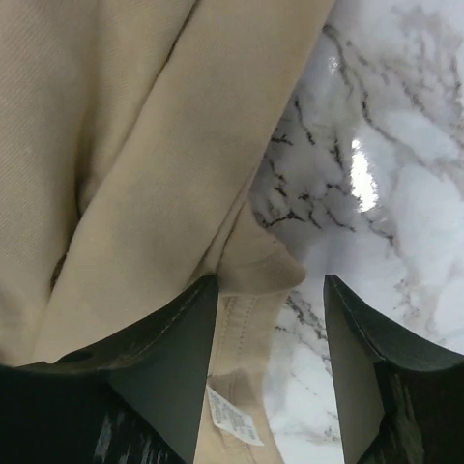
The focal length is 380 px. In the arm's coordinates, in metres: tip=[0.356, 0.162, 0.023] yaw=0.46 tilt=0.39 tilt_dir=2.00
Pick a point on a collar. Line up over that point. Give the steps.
Collar: pixel (254, 318)
Going straight down, the gripper lands at: (269, 284)
Gap right in the picture ≈ -0.008 m
Gap up in the picture ≈ -0.023 m
Picture right, in the arm's axes = (cos(yaw), sin(yaw)) = (cos(0.46), sin(0.46)) = (0.896, 0.444)
Picture up, in the arm's axes = (-sin(yaw), cos(yaw)) = (-0.444, 0.896)
Move = gap right * picture right + gap up * picture up = -0.008 * (0.896, 0.444) + (-0.023) * (-0.444, 0.896) = (0.003, -0.024) m
Target = tip + move = (0.356, 0.162) + (0.003, -0.024) = (0.359, 0.138) m
Length of the move = sqrt(0.003^2 + (-0.024)^2) = 0.024 m
Already lined up (within 0.02 m)? 0.024 >= 0.02, so no
